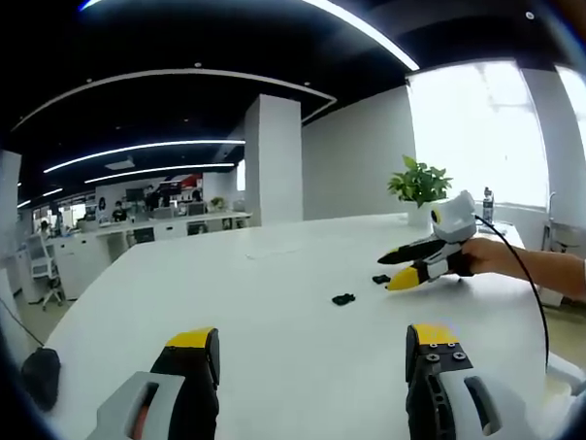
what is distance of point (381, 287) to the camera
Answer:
295 millimeters.
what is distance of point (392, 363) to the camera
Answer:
127 millimeters.
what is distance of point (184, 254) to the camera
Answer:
538 millimeters.
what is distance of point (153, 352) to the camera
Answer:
135 millimeters.
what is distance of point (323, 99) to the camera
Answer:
3171 millimeters.
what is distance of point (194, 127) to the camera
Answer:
3818 millimeters.
